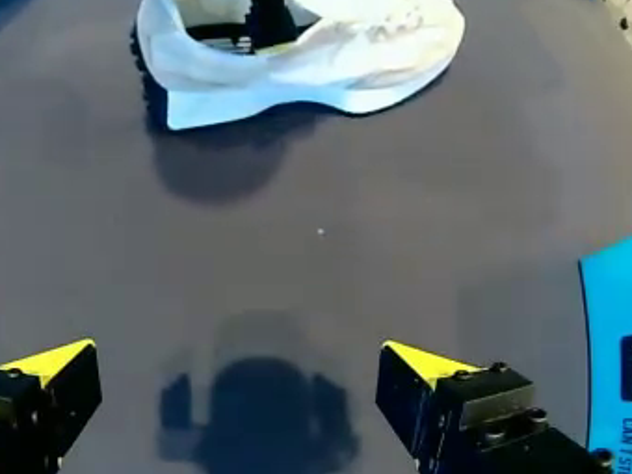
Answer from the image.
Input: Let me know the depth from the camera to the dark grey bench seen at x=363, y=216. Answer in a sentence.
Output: I'd say 297mm.
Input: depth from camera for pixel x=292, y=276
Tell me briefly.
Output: Roughly 279mm from the viewpoint.
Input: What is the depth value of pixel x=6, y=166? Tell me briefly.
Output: 270mm.
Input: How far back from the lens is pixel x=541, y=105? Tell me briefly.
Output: Roughly 356mm.
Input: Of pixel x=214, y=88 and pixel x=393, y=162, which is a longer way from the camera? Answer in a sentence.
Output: Pixel x=393, y=162 is the more distant one.
